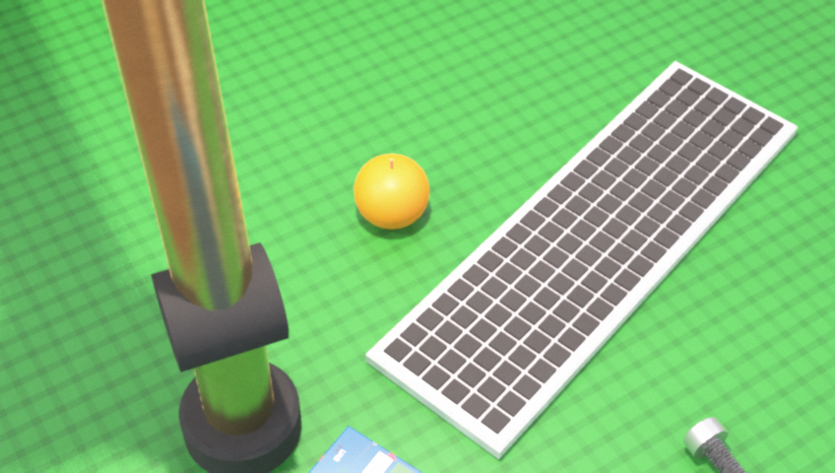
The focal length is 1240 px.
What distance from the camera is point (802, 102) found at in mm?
1142

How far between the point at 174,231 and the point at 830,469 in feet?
1.672

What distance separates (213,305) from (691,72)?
0.575 meters

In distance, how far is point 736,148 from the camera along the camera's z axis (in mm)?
1086

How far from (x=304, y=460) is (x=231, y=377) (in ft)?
0.383

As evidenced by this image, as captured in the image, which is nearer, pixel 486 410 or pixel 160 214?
pixel 160 214

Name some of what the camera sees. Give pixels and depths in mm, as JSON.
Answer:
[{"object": "keyboard", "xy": [579, 257], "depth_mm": 1002}]

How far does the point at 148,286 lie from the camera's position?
100.0 centimetres

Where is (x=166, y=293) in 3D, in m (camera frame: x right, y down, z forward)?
(-0.155, 0.035, 0.763)

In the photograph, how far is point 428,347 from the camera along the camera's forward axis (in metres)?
0.945

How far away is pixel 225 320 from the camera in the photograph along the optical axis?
2.514 feet

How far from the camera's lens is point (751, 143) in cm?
108.6

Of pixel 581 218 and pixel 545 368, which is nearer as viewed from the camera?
pixel 545 368

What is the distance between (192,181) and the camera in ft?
2.275

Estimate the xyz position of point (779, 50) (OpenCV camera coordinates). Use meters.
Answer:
(0.348, -0.178, 1.187)

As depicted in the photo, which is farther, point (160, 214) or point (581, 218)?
point (581, 218)

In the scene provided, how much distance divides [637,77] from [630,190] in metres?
0.160

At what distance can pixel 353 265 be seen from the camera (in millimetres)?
1016
